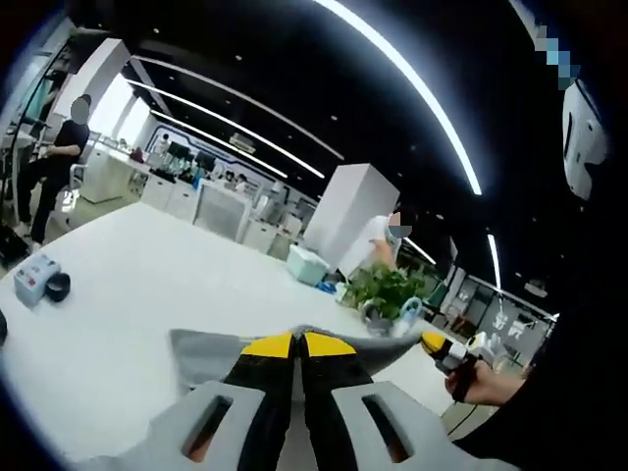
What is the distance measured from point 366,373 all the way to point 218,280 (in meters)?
0.607

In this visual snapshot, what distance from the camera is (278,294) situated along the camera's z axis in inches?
28.96

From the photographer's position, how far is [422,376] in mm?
515

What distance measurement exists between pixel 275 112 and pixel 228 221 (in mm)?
3174

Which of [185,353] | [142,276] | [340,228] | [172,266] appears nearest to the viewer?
[185,353]

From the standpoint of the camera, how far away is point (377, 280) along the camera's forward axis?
0.944 m

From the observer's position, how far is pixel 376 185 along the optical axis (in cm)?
374.1

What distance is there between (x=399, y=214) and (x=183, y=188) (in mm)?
2521

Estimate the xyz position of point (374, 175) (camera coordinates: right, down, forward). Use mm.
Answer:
(1308, -1220, 3684)

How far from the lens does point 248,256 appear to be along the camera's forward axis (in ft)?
3.382

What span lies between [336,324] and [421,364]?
40.1 cm

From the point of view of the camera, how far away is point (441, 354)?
0.876 ft

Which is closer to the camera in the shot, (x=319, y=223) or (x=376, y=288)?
(x=376, y=288)

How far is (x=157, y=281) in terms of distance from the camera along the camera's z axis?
1.291 feet

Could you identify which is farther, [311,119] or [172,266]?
[311,119]

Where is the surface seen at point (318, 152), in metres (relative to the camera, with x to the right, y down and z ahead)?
(0.298, -2.011, 4.540)

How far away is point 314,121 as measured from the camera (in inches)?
129.93

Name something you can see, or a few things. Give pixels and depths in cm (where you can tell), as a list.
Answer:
- grey towel (201, 349): 28.6 cm
- potted plant (383, 288): 88.3 cm
- white table (128, 294)
- small box (32, 280)
- teal box (306, 265): 104.6 cm
